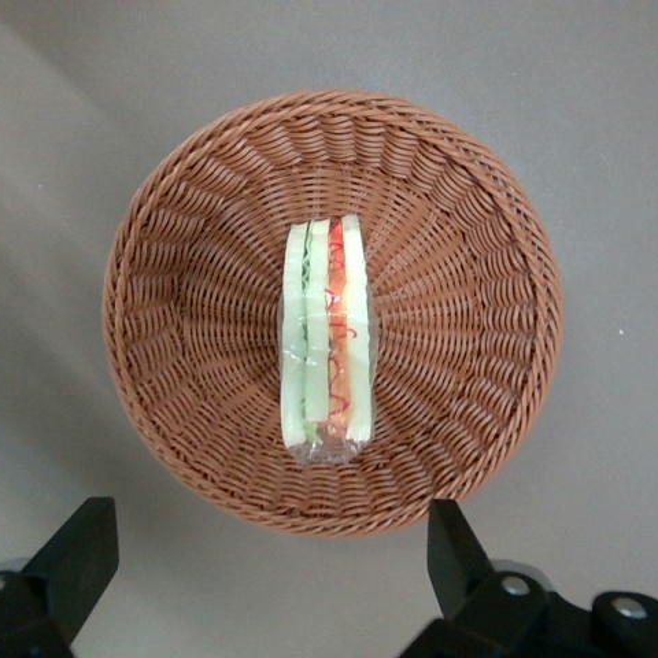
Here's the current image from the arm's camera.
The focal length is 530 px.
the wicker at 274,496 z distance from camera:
38.4 cm
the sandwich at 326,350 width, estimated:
5.2 cm
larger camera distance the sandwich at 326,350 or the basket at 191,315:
the basket
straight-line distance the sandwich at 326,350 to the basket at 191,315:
13.8 cm
